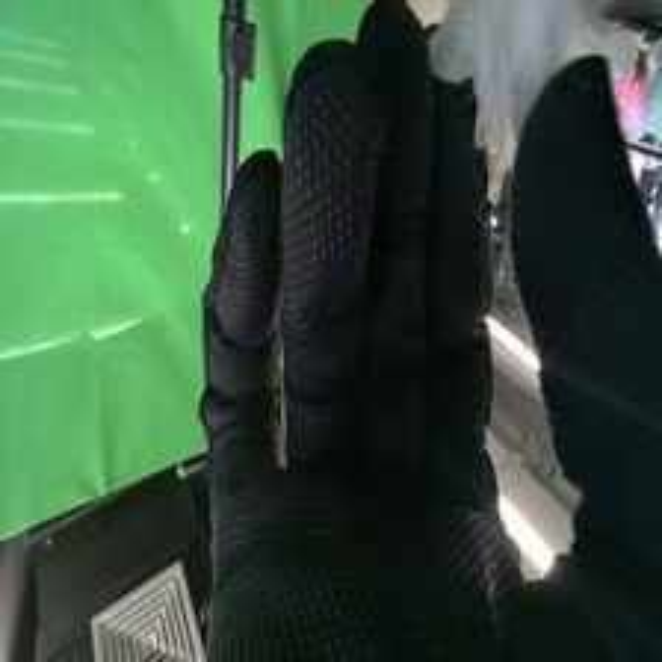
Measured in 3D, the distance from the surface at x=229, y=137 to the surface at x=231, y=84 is 29 millimeters.
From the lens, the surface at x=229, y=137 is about 331 millimeters away.
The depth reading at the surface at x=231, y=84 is 316 millimeters.
